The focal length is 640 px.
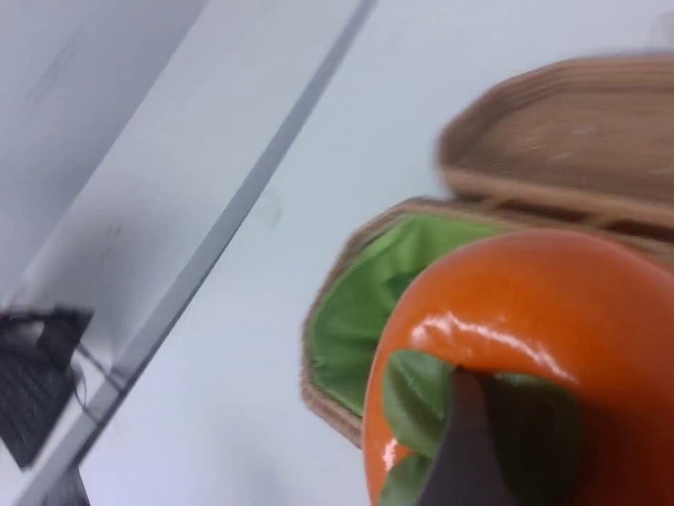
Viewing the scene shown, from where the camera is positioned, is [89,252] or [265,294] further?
[89,252]

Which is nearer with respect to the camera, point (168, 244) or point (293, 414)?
point (293, 414)

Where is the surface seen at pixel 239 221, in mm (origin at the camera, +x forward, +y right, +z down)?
(858, -130, -42)

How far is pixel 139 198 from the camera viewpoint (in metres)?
1.027

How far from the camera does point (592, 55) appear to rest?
553 millimetres

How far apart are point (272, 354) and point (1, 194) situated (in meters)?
0.665

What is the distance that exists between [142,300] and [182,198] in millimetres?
159

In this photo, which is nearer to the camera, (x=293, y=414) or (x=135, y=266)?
(x=293, y=414)

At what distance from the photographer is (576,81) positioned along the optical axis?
1.648 ft

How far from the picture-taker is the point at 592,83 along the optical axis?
49.6cm

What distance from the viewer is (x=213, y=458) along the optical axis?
67.2cm

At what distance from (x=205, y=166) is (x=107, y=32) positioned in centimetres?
33.7

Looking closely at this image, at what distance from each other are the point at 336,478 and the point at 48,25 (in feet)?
2.828

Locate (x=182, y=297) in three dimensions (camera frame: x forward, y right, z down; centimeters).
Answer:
(83.8, -20.0, 5.8)

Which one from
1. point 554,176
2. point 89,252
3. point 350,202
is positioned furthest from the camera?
point 89,252

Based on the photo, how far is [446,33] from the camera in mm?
736

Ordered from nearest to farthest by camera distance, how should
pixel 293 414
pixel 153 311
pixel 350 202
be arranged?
pixel 293 414 → pixel 350 202 → pixel 153 311

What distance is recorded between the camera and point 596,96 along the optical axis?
488 mm

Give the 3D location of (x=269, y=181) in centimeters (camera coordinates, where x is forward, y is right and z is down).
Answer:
(86.8, -9.0, -9.6)

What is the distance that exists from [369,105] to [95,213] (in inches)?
23.01

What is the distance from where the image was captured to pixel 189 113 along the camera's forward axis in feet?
3.456

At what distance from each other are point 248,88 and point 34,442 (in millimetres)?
563

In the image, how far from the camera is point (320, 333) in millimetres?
429
